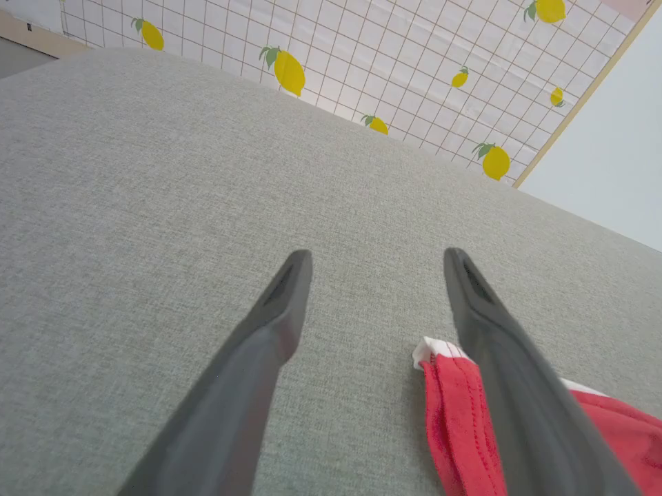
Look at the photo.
The range from the camera to point 103,38 is 78.7 cm.
The distance from point 103,38 to point 297,195 is 85.3 cm.
Along the camera's viewing axis, point 453,70 is 69.3 cm out.
Relative to the camera, point 398,257 sits at a depth of 22.9 cm.
The distance of point 438,127 from point 398,257 is about 65.6 cm.
